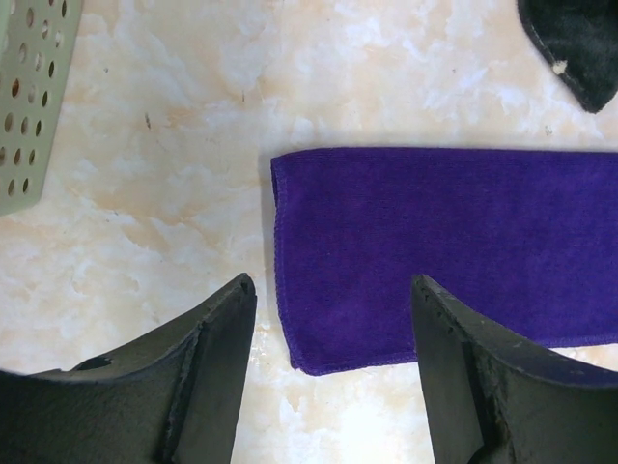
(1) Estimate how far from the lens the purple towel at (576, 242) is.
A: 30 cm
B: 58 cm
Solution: A
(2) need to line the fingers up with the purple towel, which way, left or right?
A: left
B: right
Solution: B
